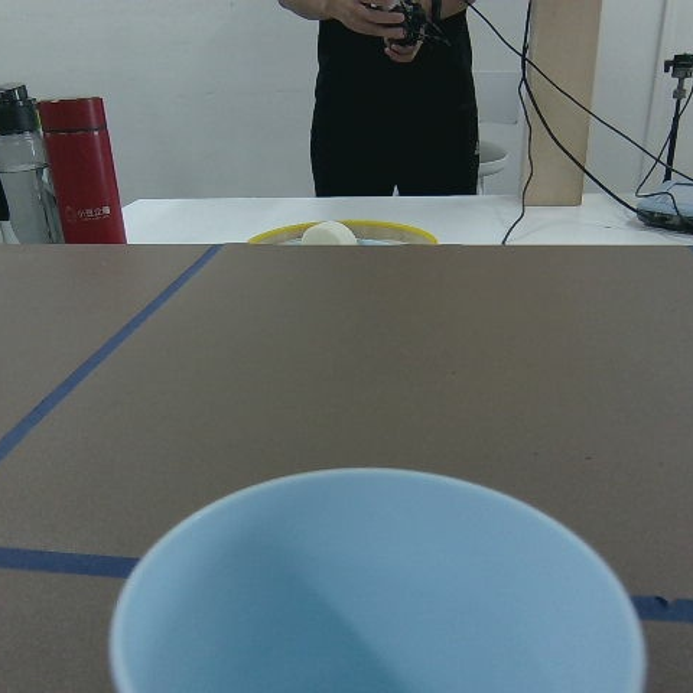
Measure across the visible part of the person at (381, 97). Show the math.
Physical size: about 36.3 cm
Opposite edges: (315, 98), (475, 97)
Apparent size = sqrt((475 - 315)^2 + (98 - 97)^2) = 160 px
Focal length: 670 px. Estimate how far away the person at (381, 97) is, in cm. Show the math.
Depth = focal length * physical size / apparent size = 670 * 36.3 / 160 = 152.0 cm
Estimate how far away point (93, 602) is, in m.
0.22
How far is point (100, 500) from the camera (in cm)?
27.4
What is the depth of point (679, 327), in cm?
40.3
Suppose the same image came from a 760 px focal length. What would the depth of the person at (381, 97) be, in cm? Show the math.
Depth = focal length * physical size / apparent size = 760 * 36.3 / 160 = 172.4 cm
